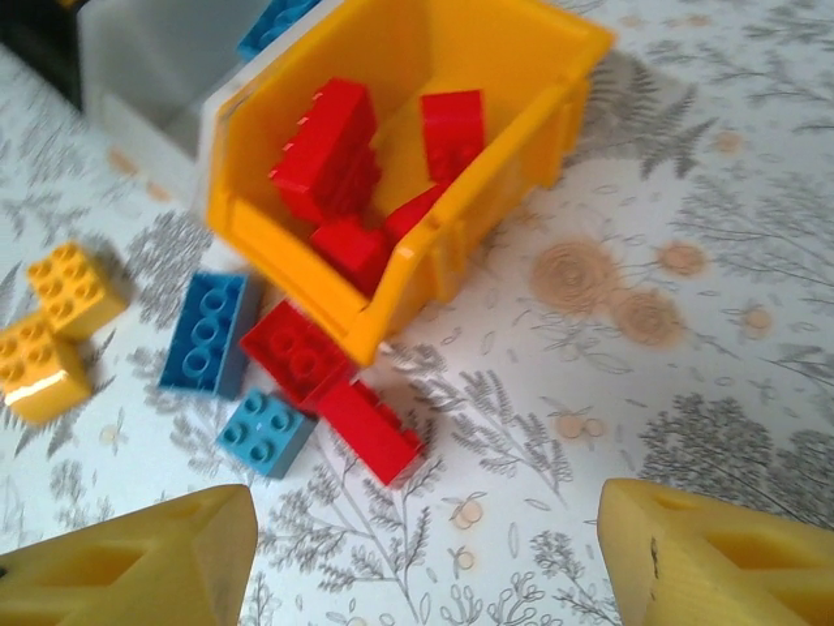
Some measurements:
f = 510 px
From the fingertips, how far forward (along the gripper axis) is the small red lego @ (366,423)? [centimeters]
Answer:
10.9 centimeters.
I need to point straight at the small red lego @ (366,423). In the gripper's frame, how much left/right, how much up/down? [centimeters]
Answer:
Move 2.3 centimeters left and 6.3 centimeters down.
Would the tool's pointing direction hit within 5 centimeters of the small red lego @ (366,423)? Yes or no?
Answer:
no
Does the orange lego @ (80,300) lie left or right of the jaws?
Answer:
It's left for the orange lego @ (80,300).
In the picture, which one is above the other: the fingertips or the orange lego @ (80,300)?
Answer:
In the picture, the orange lego @ (80,300) is above the fingertips.
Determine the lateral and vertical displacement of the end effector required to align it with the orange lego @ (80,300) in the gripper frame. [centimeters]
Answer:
It's 18.4 centimeters left and 3.8 centimeters down.
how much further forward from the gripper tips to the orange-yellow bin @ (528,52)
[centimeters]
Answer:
21.0 centimeters or so.
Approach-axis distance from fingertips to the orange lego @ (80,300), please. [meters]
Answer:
That'd be 0.182 meters.
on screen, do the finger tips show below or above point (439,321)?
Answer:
In the picture, the finger tips are below point (439,321).
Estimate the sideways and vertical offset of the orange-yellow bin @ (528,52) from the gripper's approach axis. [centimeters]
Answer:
Go 5.4 centimeters right and 8.2 centimeters up.
